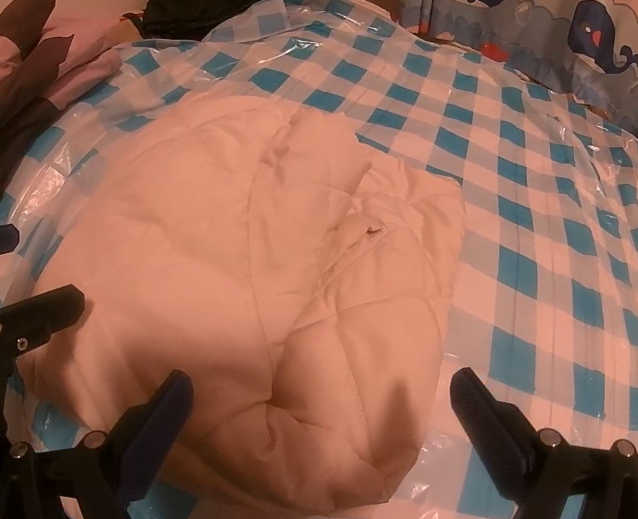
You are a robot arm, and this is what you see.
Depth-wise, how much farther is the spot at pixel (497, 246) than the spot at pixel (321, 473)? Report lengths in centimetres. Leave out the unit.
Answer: 20.8
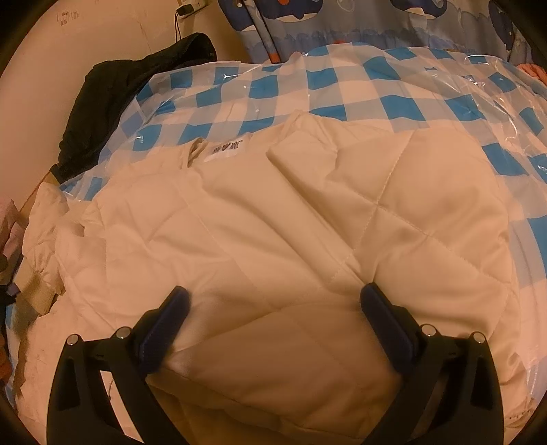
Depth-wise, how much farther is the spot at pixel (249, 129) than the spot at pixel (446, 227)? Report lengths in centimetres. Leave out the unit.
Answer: 20.7
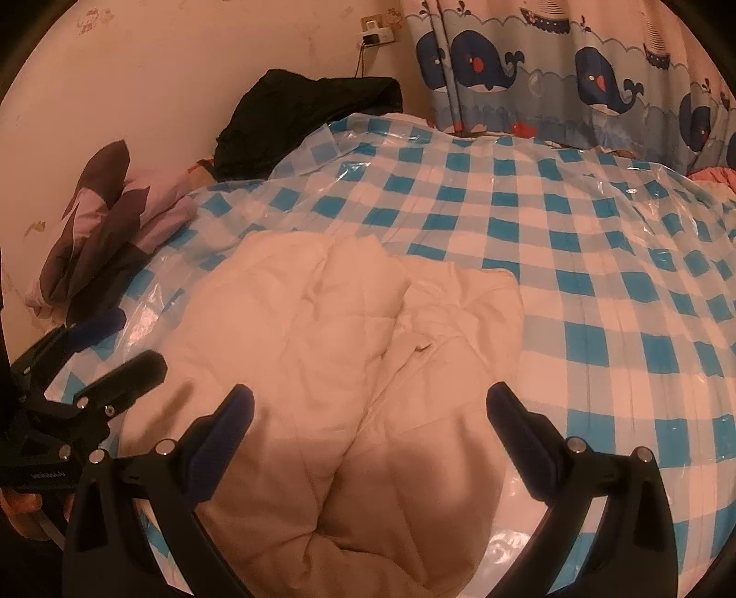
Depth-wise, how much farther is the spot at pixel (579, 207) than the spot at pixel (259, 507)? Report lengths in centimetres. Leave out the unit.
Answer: 31.5
